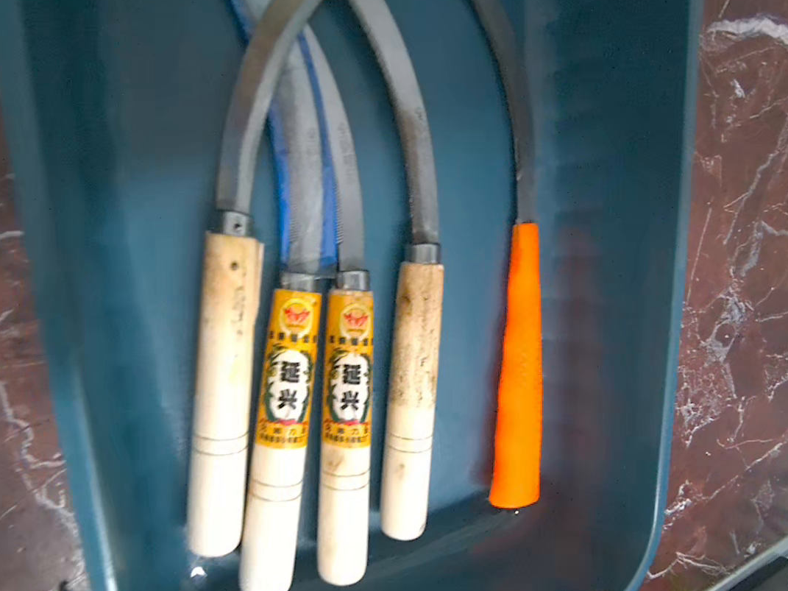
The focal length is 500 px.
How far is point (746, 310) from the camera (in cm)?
36.0
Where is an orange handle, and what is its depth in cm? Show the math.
Position in the image: (522, 356)
Opposite edges: (513, 508), (531, 223)
Span in pixels = √((531 - 513)² + (508 - 223)²) = 286 px
Real span ≈ 14.5 cm
Depth = focal length × real span / span in pixels = 500 × 14.5 / 286 = 25.3 cm
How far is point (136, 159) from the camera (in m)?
0.194
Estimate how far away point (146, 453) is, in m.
0.203
